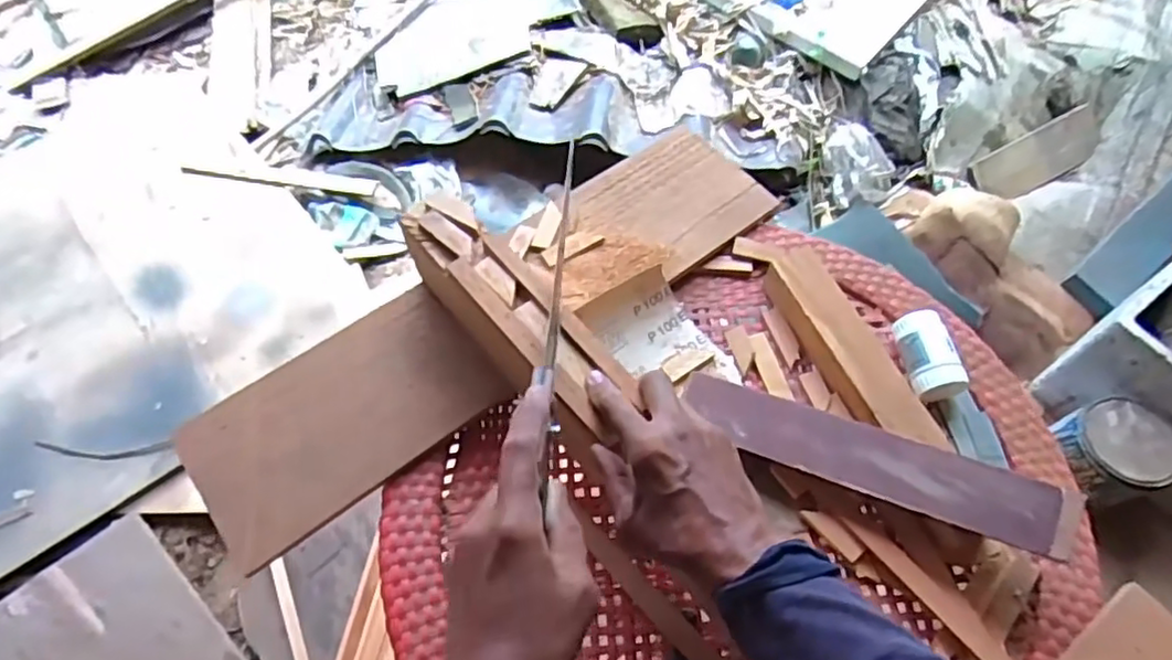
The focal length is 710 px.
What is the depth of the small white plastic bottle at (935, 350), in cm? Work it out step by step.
Edge pixels: (910, 312), (948, 398)
Physical size ≈ 8.7 cm
Apparent size = √((948 - 910)² + (398 - 312)²) = 94 px
Depth = focal length · physical size / apparent size = 710 · 8.7 / 94 = 65.7 cm
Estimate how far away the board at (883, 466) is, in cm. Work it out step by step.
Edge pixels: (684, 397), (1078, 529)
Physical size ≈ 34.2 cm
Apparent size = √((1078 - 684)² + (529 - 397)²) = 416 px
Depth = focal length · physical size / apparent size = 710 · 34.2 / 416 = 58.4 cm
